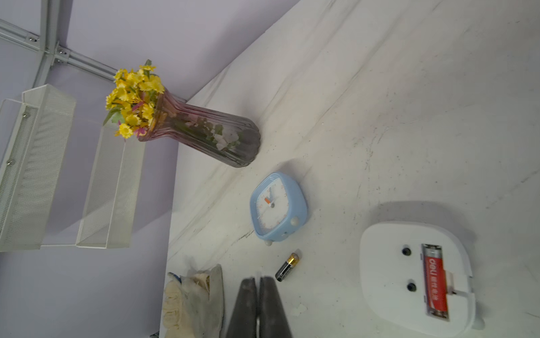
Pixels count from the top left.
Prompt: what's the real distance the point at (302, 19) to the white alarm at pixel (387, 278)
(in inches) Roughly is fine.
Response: roughly 17 in

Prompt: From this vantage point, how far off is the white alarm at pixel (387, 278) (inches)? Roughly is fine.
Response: roughly 9 in

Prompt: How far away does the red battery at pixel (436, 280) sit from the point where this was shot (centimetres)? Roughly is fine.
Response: roughly 21 cm

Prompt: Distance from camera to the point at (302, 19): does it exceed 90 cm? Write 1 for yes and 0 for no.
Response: 0

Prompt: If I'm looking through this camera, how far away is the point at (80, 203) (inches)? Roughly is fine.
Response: roughly 23 in

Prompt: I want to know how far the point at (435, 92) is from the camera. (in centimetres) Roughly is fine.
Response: roughly 27 cm

